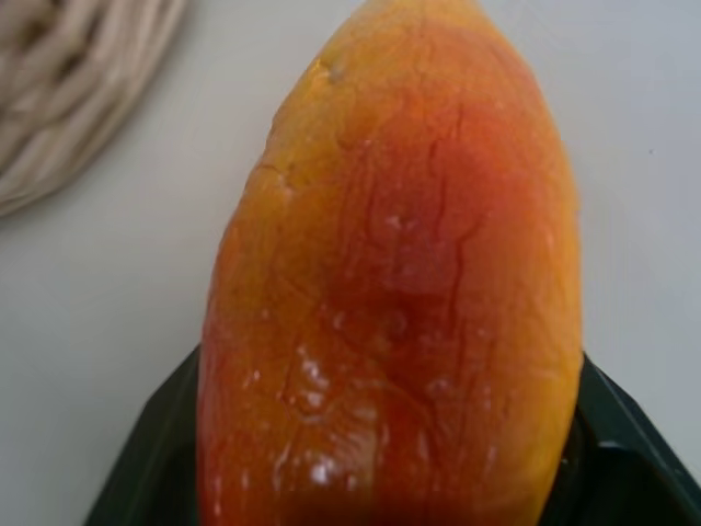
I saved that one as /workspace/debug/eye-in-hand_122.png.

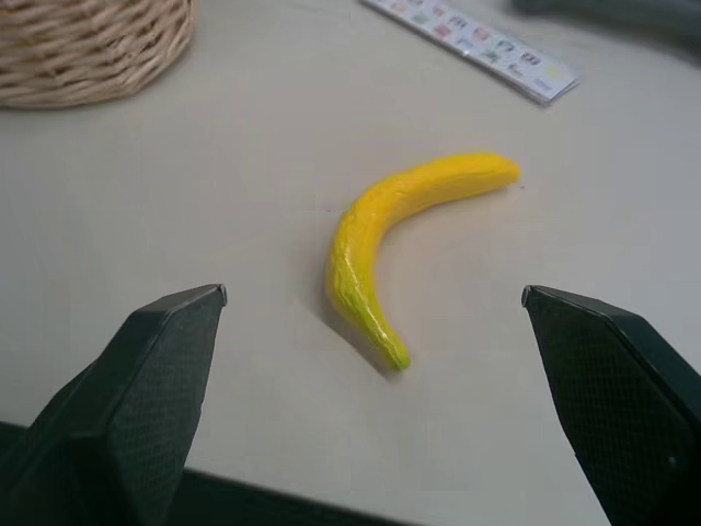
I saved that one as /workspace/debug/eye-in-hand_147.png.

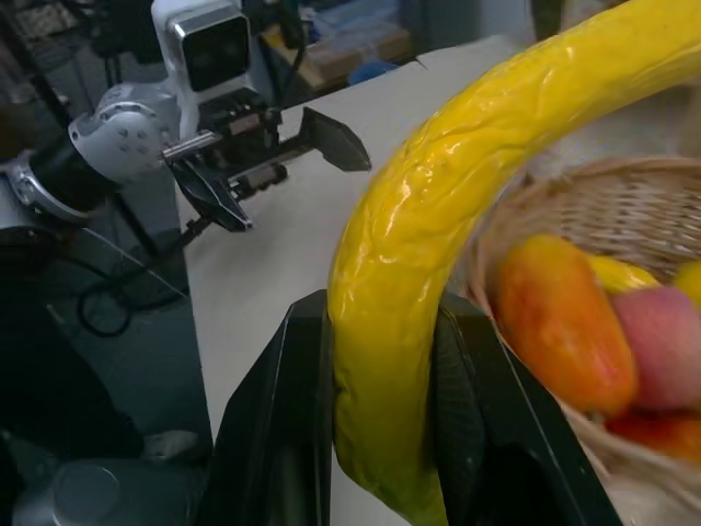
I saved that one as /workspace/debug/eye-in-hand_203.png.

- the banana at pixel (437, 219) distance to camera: 0.073 metres.
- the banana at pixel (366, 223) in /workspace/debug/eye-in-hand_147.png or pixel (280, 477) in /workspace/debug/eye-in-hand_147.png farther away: The banana at pixel (366, 223) in /workspace/debug/eye-in-hand_147.png.
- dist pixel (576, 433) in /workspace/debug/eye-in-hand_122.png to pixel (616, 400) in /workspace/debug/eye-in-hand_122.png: 0.010 metres.
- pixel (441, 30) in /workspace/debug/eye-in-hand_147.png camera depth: 0.375 metres.
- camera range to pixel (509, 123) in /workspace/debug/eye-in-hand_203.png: 0.073 metres.
